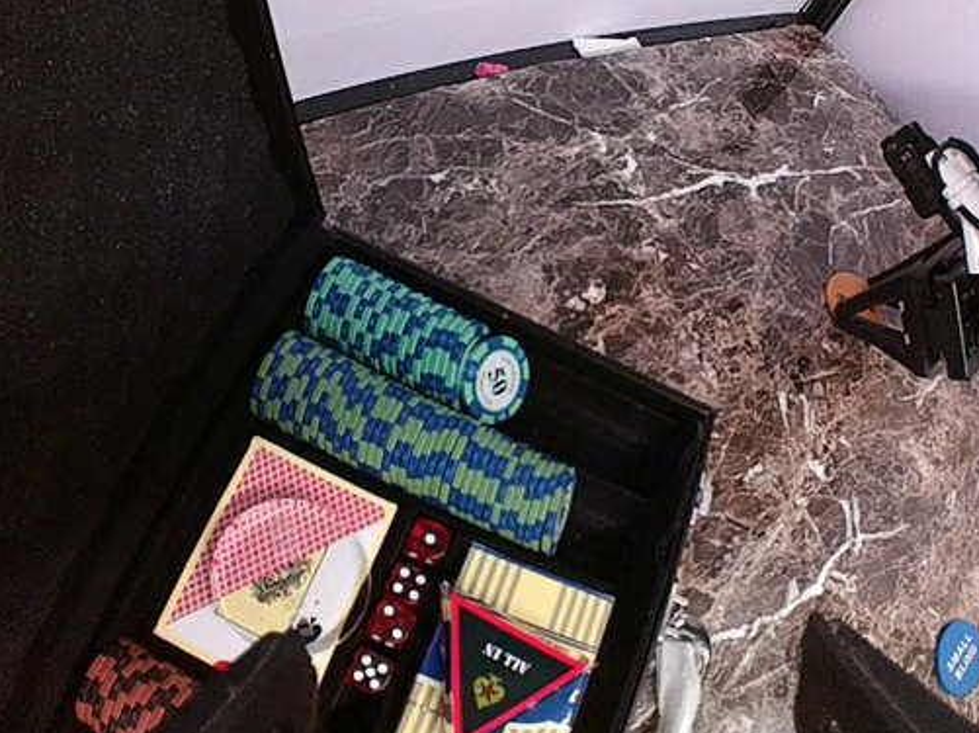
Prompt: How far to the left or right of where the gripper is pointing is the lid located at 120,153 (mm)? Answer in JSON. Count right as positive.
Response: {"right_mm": -136}

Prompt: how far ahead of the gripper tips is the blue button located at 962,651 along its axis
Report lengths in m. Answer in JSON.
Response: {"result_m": 0.147}

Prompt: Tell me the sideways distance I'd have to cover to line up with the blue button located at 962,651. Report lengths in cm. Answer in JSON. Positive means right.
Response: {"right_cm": 25.7}

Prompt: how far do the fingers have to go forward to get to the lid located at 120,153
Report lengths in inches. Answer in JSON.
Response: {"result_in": 4.8}

